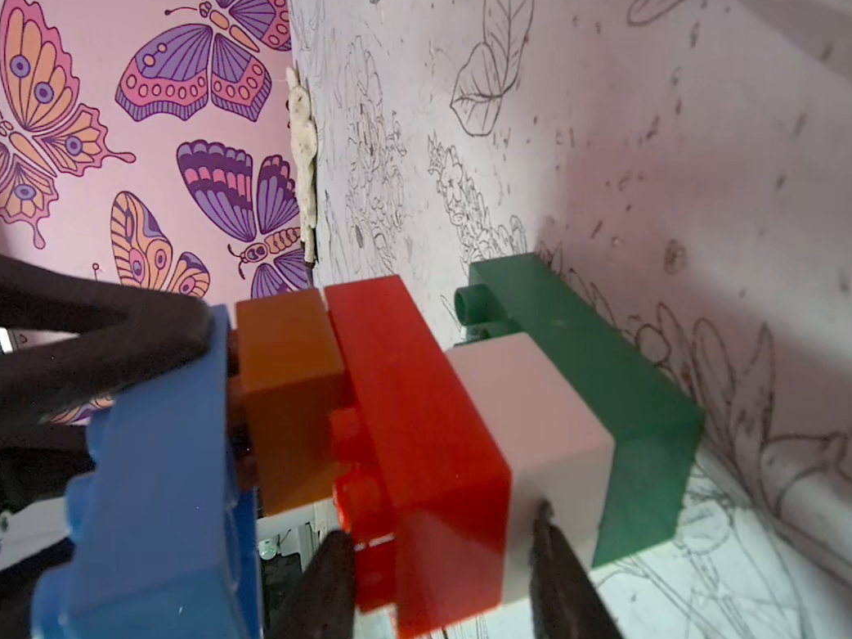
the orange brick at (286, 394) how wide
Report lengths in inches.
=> 0.8 in.
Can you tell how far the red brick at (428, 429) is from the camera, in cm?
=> 9.5 cm.
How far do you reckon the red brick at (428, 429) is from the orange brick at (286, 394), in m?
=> 0.029 m.
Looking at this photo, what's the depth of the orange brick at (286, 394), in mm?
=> 105 mm.
